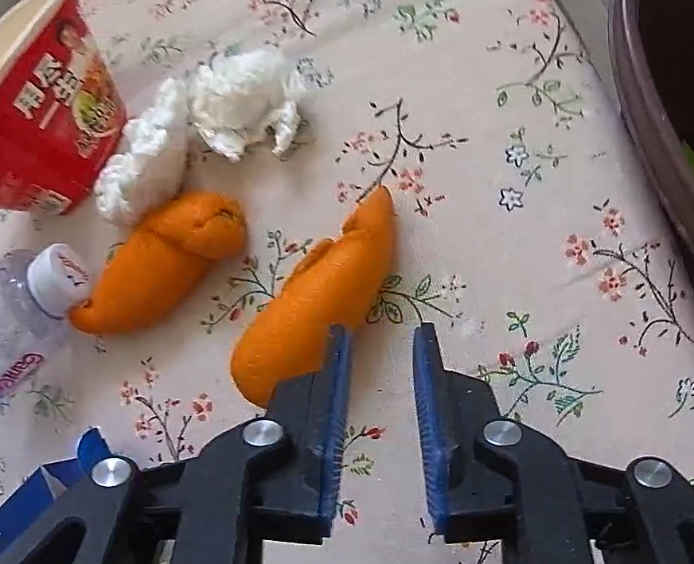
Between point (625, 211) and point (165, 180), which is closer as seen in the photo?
point (625, 211)

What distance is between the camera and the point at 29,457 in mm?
233

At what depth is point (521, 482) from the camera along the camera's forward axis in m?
0.07

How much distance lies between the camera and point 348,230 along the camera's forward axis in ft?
0.58

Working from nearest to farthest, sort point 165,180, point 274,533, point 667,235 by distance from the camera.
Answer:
point 274,533 < point 667,235 < point 165,180

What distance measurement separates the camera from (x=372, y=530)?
0.547 ft

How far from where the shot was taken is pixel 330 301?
6.30 inches

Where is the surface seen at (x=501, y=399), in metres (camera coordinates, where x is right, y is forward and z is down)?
(0.053, 0.162, 0.042)

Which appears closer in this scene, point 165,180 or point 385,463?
point 385,463

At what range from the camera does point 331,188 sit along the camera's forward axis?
20.4 centimetres

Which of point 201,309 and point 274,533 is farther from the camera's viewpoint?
point 201,309

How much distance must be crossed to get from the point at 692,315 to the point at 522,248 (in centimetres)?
7.1

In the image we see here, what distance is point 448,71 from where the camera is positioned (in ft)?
0.65

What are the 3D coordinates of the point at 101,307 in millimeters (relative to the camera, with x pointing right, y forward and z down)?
(-112, 205, 14)

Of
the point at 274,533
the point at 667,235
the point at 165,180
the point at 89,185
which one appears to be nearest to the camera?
the point at 274,533

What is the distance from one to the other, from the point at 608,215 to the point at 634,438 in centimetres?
8.3

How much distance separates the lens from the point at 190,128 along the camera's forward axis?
0.24 metres

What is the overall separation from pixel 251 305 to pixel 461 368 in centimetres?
9.0

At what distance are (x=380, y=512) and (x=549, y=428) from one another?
68 mm

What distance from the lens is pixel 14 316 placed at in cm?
19.6

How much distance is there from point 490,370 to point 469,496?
101 mm

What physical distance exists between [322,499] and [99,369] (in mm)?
198

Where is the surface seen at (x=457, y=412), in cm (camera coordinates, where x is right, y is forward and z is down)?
(2.0, 8.6, 2.4)
